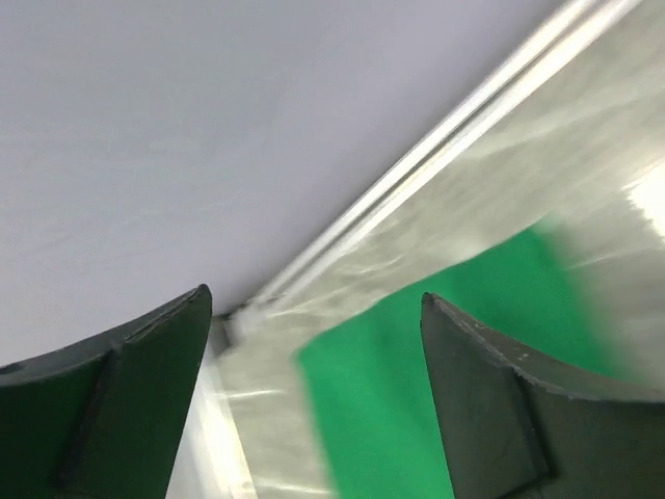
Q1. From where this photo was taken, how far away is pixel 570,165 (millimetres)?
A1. 217 mm

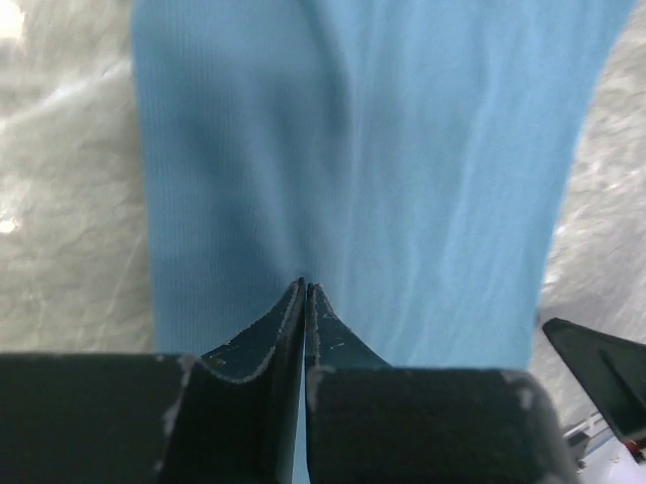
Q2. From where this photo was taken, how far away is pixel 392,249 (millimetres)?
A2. 198 mm

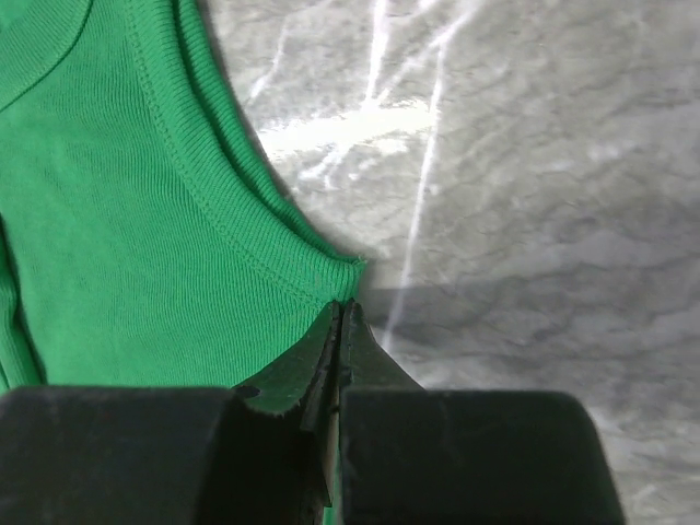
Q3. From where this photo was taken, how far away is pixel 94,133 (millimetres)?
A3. 169 mm

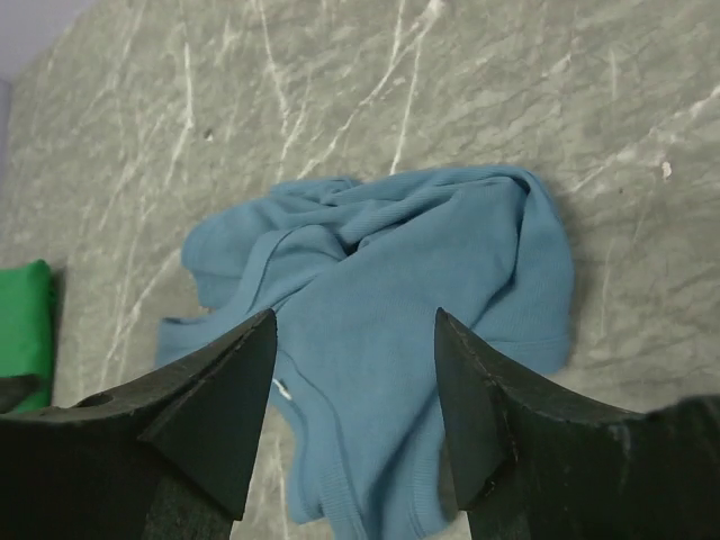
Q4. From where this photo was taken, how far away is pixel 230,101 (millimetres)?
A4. 406 mm

